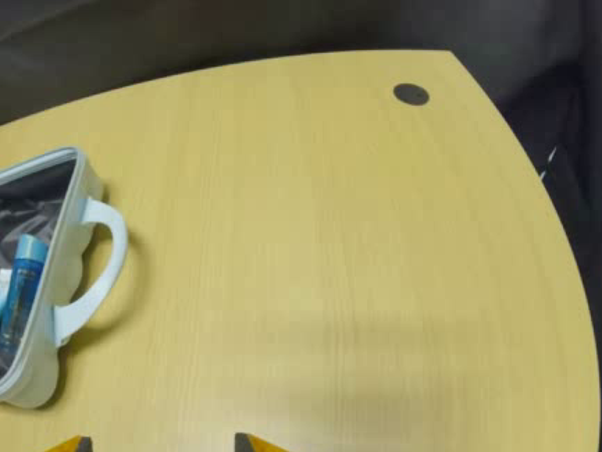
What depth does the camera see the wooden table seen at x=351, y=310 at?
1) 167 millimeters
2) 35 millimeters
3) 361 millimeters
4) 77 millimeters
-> 3) 361 millimeters
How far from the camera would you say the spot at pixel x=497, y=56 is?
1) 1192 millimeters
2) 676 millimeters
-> 2) 676 millimeters
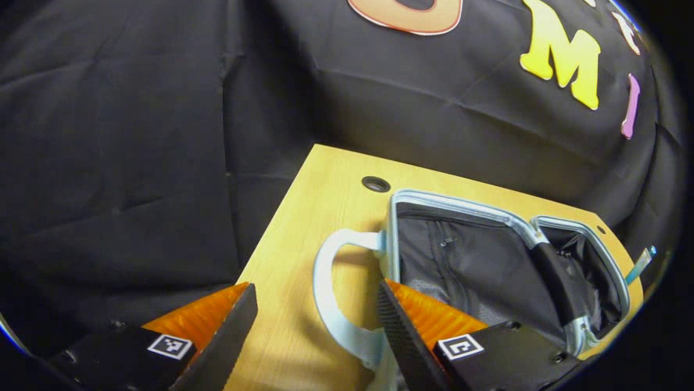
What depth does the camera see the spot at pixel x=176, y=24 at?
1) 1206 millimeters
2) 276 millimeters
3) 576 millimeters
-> 2) 276 millimeters
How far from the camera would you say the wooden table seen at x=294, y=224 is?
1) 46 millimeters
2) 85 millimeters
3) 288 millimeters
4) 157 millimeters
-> 3) 288 millimeters
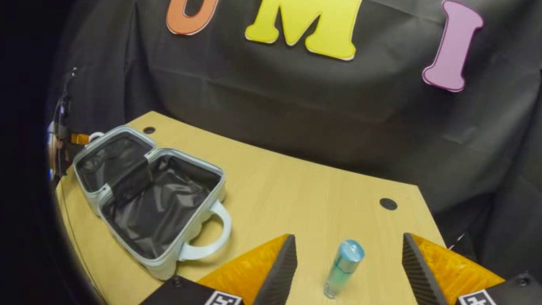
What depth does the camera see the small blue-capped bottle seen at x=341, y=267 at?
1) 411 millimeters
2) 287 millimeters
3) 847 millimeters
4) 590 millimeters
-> 2) 287 millimeters
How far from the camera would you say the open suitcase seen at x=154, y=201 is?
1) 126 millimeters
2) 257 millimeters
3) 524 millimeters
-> 3) 524 millimeters
